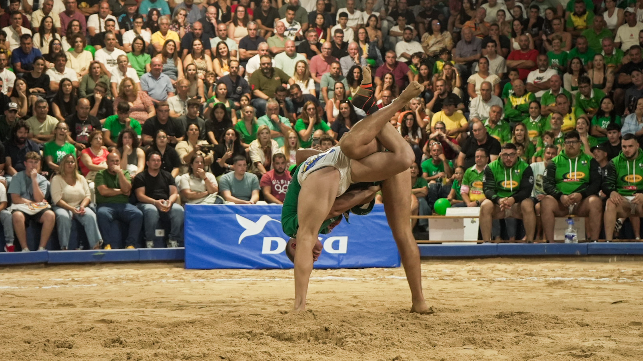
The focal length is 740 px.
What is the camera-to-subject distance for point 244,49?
15.0 metres

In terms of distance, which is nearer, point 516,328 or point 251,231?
point 516,328

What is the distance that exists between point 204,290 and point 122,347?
3.07 meters

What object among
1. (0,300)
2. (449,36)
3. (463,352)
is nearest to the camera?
(463,352)

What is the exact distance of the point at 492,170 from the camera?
36.7 ft

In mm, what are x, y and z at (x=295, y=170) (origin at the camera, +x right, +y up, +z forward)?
(-207, 81, 5890)

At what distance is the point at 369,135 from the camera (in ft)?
16.6

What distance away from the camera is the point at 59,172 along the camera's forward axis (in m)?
10.5

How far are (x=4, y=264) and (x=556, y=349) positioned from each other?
7.72m

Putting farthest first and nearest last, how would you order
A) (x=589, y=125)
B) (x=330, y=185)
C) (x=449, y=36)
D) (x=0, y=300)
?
(x=449, y=36), (x=589, y=125), (x=0, y=300), (x=330, y=185)

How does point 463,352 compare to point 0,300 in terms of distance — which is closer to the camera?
point 463,352

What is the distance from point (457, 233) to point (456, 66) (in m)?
4.95

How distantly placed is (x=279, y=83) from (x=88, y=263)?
220 inches

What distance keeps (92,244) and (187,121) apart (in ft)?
9.81

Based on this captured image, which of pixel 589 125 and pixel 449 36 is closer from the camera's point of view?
pixel 589 125

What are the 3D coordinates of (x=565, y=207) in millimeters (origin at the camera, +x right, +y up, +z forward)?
(3540, -391, 10791)

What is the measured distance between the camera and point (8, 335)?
15.3 feet

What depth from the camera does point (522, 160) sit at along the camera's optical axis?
36.4 ft

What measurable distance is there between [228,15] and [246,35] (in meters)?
0.80

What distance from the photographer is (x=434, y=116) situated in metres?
13.5

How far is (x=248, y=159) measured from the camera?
12147 millimetres

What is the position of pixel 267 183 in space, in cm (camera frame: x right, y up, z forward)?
(-83, -5, 1141)

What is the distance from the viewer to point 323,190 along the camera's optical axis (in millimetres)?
5326
